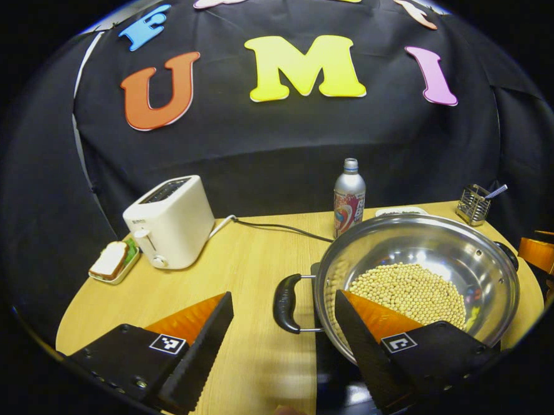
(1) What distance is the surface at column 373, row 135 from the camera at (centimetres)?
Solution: I'd estimate 51.4 cm.
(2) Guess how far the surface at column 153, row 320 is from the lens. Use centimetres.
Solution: About 24.4 cm from the camera.
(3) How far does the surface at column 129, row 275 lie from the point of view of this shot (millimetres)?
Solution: It's about 346 mm away.
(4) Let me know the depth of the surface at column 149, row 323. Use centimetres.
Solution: 23.5 cm or so.
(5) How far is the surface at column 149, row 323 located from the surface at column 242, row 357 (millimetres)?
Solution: Close to 182 mm.
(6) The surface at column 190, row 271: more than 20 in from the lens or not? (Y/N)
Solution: N
